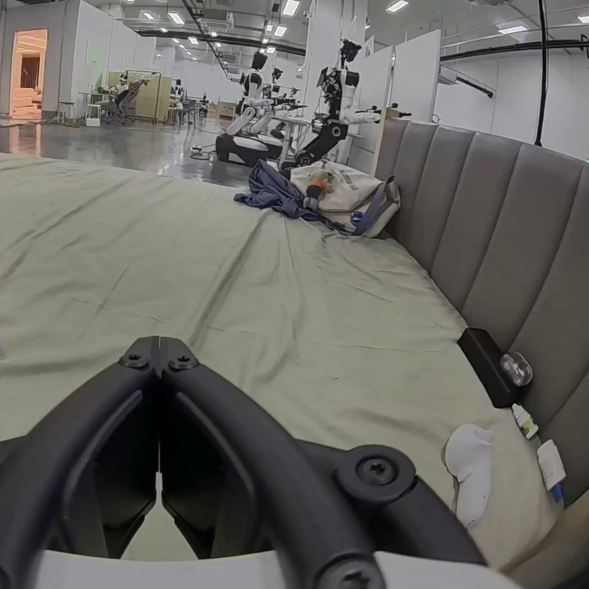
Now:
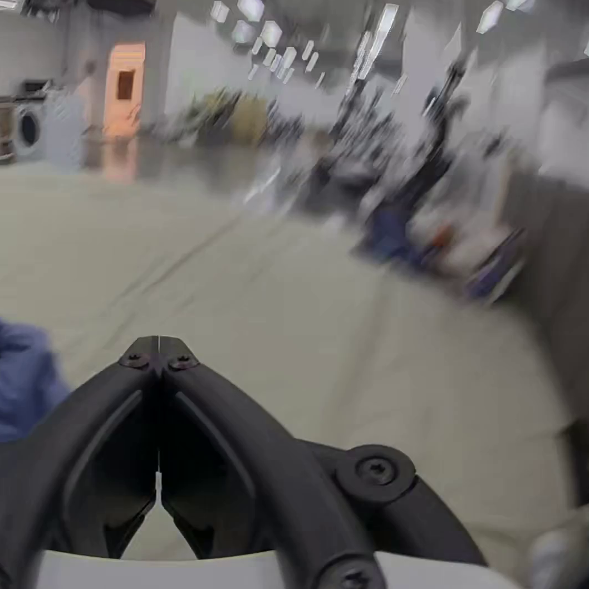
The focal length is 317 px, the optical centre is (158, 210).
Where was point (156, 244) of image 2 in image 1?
[46, 206]
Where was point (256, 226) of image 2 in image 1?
[141, 189]
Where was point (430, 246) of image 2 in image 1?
[304, 196]
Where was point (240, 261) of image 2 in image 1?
[121, 215]
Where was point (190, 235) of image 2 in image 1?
[78, 197]
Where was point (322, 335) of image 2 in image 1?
[189, 266]
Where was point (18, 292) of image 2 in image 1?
out of view
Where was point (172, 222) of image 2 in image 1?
[63, 189]
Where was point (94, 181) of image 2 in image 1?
out of view
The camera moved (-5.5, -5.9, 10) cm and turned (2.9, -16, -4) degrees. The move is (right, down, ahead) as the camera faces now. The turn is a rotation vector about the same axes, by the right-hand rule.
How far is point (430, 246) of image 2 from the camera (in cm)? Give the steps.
In image 1: (304, 196)
Lens distortion: too large to triangulate
Depth ≈ 65.2 cm
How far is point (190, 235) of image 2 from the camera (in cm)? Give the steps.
In image 1: (78, 197)
Lens distortion: small
Without the rotation = (78, 197) rotated by (-2.9, 16, 4) degrees = (169, 211)
Disparity in y = 211 - 235 = -24 px
Pixels from centre = 211 - 210 = 1 px
Depth = (focal length × move down - pixels from centre × move ahead) / disparity = (317 × (-5.9) - 1 × 10) / (-24) = (-1870.3 - 10) / (-24) = -1880.3 / (-24) = 78.3 cm
